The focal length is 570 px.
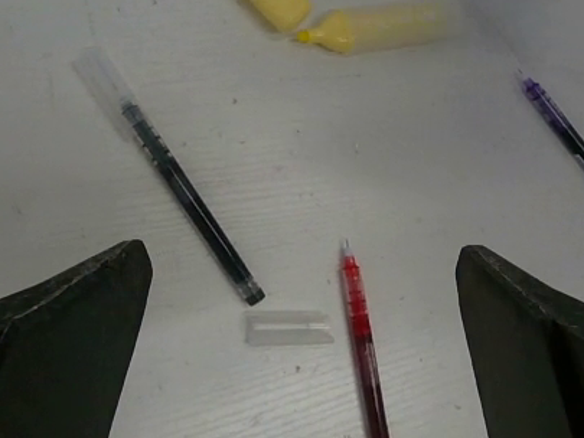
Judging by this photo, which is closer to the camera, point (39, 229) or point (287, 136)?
point (39, 229)

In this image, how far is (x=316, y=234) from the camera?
0.965 ft

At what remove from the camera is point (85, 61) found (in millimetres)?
268

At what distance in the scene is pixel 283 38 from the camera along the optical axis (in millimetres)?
298

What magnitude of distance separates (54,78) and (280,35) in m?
0.114

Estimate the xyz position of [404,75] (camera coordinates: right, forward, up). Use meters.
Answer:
(0.065, 0.318, 0.082)

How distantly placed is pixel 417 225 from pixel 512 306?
8.20 inches

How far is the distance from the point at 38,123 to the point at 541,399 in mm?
241

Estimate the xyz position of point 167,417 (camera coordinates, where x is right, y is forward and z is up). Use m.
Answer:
(-0.056, 0.266, -0.090)

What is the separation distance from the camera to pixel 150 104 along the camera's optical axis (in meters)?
0.276

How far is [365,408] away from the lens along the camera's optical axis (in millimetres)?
293

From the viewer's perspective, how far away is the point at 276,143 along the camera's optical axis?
0.958 feet

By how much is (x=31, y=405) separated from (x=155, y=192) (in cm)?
18.2

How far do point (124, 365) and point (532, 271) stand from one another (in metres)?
0.266

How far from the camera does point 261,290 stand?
0.279 m

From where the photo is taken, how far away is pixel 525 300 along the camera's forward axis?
0.100 metres

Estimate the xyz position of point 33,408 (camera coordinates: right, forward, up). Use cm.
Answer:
(-4.3, 9.7, -3.1)

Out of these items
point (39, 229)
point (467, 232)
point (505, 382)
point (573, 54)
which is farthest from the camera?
point (573, 54)

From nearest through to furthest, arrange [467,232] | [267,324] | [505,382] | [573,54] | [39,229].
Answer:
[505,382] → [39,229] → [267,324] → [467,232] → [573,54]

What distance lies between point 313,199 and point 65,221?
0.119 m

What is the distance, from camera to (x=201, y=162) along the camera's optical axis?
0.919 ft

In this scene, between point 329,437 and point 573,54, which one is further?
point 573,54
